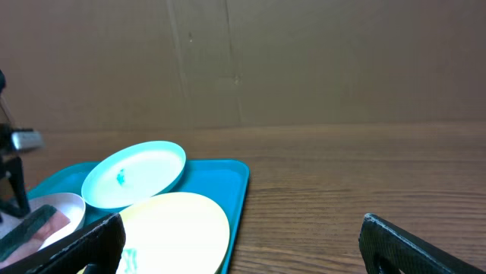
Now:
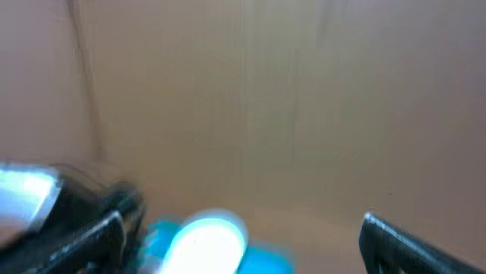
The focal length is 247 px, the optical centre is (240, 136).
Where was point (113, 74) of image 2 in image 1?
out of view
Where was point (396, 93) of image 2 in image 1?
out of view
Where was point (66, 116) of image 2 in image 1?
out of view
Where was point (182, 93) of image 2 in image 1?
out of view
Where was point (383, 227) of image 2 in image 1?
on the gripper
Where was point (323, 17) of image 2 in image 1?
out of view
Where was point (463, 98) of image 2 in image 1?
out of view
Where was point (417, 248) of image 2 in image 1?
on the gripper
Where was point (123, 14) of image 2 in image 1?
out of view
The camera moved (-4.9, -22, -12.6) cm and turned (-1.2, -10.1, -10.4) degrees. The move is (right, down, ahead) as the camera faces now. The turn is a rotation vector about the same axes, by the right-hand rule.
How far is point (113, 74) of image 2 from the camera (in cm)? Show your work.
Same point in image 1: out of view, so can't triangulate
Estimated depth ≈ 68.5 cm
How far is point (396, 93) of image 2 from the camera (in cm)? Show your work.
Same point in image 1: out of view, so can't triangulate
Estimated depth ≈ 45.0 cm
